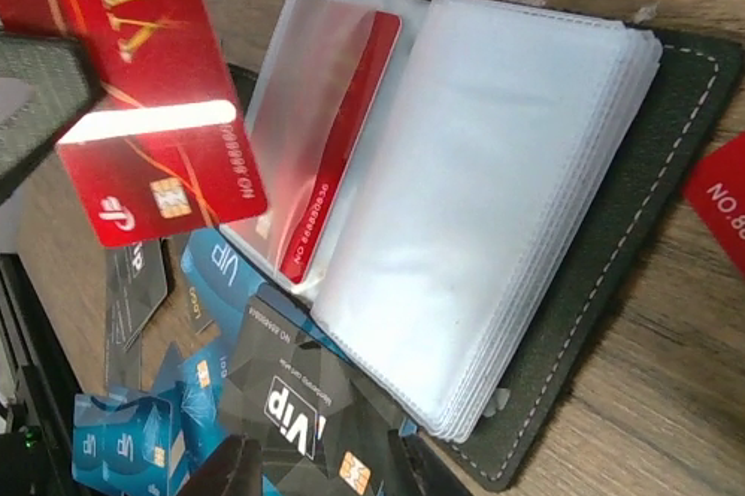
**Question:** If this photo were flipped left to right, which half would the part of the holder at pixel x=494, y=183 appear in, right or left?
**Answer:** Left

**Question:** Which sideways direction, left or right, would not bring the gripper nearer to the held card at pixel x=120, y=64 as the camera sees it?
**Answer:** Right

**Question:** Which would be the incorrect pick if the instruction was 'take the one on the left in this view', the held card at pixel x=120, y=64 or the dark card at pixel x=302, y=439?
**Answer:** The dark card

